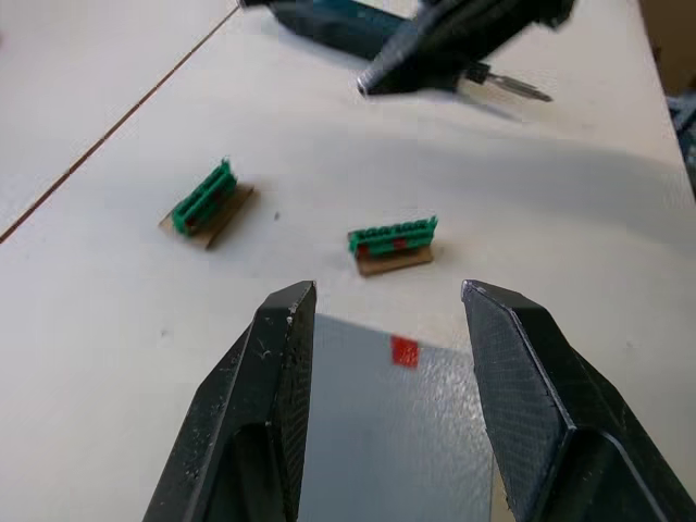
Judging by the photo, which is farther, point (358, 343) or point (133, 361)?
point (133, 361)

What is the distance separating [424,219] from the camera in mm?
259

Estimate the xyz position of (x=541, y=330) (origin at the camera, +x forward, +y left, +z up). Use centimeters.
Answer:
(7.1, -3.2, -1.2)

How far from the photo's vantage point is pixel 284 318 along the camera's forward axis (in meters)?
0.074

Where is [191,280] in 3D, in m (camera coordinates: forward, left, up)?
(0.216, 0.079, -0.010)

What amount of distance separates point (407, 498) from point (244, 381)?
86 mm

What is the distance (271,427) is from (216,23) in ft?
1.315

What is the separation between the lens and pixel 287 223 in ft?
0.804

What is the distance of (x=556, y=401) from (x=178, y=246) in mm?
207

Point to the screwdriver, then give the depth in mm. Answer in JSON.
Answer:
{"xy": [359, 23], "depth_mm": 334}

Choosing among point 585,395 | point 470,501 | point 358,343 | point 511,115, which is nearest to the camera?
point 585,395

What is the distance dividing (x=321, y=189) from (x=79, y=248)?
0.135m

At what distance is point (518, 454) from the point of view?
0.229 feet

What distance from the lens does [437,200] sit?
269 millimetres

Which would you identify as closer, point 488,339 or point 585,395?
point 585,395

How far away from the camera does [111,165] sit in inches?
10.06

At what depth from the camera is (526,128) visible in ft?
1.076

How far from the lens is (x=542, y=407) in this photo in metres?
0.062
